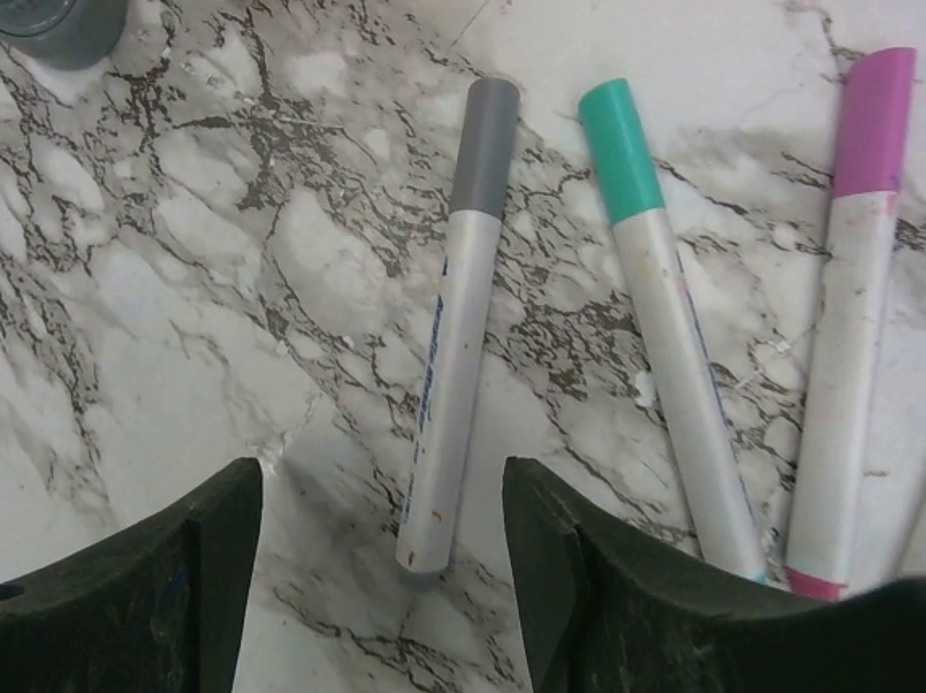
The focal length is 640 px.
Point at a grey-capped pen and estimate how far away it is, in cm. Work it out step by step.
Pixel: (450, 356)
Edges: (433, 326), (484, 334)
Span in the image = sqrt((484 - 433)**2 + (334 - 326)**2) = 52 px
Actual span ~ 1.2 cm
Depth = focal length * actual span / span in the image = 640 * 1.2 / 52 = 14.8 cm
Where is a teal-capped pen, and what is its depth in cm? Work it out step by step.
Pixel: (668, 340)
Edges: (643, 343), (697, 328)
Span in the image = sqrt((697 - 643)**2 + (343 - 328)**2) = 56 px
Actual span ~ 1.2 cm
Depth = focal length * actual span / span in the image = 640 * 1.2 / 56 = 13.7 cm
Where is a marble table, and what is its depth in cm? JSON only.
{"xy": [134, 323], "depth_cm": 16.9}
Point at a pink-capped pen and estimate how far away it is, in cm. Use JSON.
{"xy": [846, 323], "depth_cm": 14.0}
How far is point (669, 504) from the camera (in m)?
0.15
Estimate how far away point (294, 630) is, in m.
0.17
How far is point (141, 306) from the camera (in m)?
0.17
